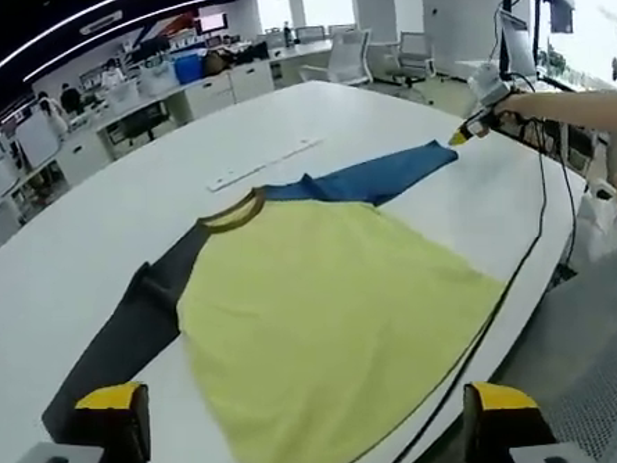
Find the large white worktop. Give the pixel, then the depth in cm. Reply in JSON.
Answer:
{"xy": [56, 287], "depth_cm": 43.6}

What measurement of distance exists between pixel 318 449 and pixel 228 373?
0.422ft

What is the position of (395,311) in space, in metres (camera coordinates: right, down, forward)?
(0.102, 0.091, 0.322)

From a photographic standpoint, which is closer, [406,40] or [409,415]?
[409,415]

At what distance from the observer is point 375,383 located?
0.26 meters

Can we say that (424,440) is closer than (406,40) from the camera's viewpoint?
Yes

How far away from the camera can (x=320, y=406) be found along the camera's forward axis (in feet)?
0.81

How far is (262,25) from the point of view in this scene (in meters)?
6.08

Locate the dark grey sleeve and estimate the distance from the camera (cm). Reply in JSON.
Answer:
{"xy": [126, 336], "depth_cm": 33.3}

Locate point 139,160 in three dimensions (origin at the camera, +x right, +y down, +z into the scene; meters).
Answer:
(-0.566, -0.255, 0.853)

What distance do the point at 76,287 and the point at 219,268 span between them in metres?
0.32

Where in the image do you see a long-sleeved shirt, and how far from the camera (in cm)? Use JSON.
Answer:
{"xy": [326, 322], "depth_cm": 32.3}

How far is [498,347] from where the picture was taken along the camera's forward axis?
26.3 cm

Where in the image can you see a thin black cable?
(476,343)

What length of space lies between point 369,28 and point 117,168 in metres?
4.30

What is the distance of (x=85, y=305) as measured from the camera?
0.39 m

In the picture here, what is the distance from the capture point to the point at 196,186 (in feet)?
2.04

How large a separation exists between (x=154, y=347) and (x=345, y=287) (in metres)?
0.26

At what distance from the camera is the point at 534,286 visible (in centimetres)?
31.2

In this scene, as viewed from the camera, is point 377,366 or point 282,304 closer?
point 377,366

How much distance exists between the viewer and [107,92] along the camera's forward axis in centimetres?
168.0
